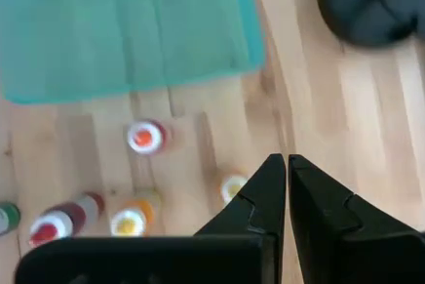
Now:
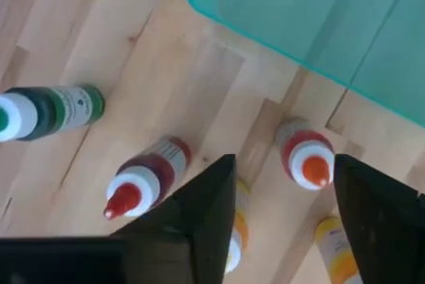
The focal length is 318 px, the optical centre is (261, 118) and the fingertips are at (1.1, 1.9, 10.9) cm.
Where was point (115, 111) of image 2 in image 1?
[28, 207]
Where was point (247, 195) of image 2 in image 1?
[160, 199]
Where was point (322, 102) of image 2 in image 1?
[159, 104]
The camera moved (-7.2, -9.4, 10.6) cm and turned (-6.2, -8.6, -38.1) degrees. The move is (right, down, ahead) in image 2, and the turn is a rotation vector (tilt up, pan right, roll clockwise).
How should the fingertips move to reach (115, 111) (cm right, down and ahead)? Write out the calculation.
In image 1: (28, 207)
Lens distortion: small
Corrected for the turn = (28, 207) rotated by (6.2, 8.6, 38.1) degrees = (98, 35)
Parallax in y = 35 − 111 = -76 px
Pixels from centre = 35 − 118 = -83 px
Depth = (focal length × move down − pixels from centre × move ahead) / parallax = (318 × (-9.4) − (-83) × 10.6) / (-76) = (-2989.2 − (-879.8)) / (-76) = -2109.4 / (-76) = 27.8 cm
Right of the camera = (x − centre x) × depth / focal length = (115 − 261) × 27.8 / 318 = -12.8 cm
Down from the camera = (y − centre y) × depth / focal length = (111 − 118) × 27.8 / 318 = -0.6 cm
From the fingertips = (right, down, depth) − fingertips = (-12.8, -0.6, 27.8) − (1.1, 1.9, 10.9) = (-13.9, -2.5, 16.9) cm
Is that point where the fingertips would close? no
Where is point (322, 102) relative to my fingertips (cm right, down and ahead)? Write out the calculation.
In image 1: (159, 104)
Lens distortion: small
Corrected for the turn = (159, 104) rotated by (6.2, 8.6, 38.1) degrees = (245, 28)
Parallax in x = 245 − 322 = -77 px
Pixels from centre = 245 − 261 = -16 px
Depth = (focal length × move right − pixels from centre × move ahead) / parallax = (318 × (-7.2) − (-16) × 10.6) / (-77) = (-2289.6 − (-169.6)) / (-77) = -2120 / (-77) = 27.5 cm
Right of the camera = (x − centre x) × depth / focal length = (322 − 261) × 27.5 / 318 = 5.3 cm
Down from the camera = (y − centre y) × depth / focal length = (102 − 118) × 27.5 / 318 = -1.4 cm
From the fingertips = (right, down, depth) − fingertips = (5.3, -1.4, 27.5) − (1.1, 1.9, 10.9) = (4.2, -3.3, 16.6) cm
Is that point where the fingertips would close? no
